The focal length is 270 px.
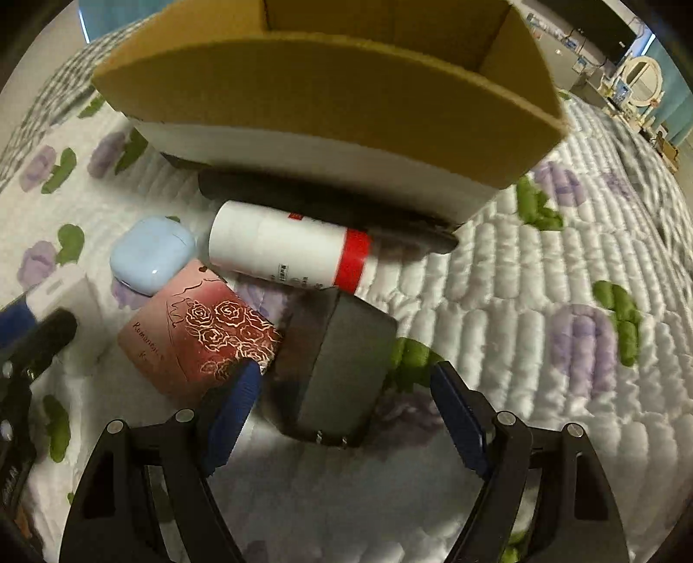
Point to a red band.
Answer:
(353, 260)

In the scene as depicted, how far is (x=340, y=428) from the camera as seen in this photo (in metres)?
0.099

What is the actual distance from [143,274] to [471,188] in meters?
0.168

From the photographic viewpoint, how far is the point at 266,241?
0.116 m

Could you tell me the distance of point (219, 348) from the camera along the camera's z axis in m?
0.120

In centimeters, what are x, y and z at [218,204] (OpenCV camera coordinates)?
(-8.2, -5.5, 15.0)

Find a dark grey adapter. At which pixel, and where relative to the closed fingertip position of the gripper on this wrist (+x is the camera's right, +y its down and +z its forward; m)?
[341, 368], offset (-0.003, -0.006, -0.026)

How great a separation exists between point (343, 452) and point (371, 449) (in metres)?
0.018

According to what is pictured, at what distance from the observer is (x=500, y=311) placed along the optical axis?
0.118 m

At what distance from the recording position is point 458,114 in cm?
6.4

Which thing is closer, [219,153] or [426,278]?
[219,153]

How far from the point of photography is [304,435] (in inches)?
3.62

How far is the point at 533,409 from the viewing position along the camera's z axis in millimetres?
75

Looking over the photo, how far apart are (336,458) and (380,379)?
48 millimetres

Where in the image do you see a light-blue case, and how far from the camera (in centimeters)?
[149,256], 11.7 centimeters

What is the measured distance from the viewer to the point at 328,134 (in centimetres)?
9.1

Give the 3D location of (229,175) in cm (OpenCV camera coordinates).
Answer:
(-6.6, -6.5, 12.9)

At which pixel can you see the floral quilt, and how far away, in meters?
[541, 282], 0.115 meters

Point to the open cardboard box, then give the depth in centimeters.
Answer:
(325, 87), 6.8 centimeters

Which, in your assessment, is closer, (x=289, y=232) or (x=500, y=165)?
(x=500, y=165)

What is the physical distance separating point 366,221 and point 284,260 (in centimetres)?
4.5

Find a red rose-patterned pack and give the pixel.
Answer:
(203, 341)
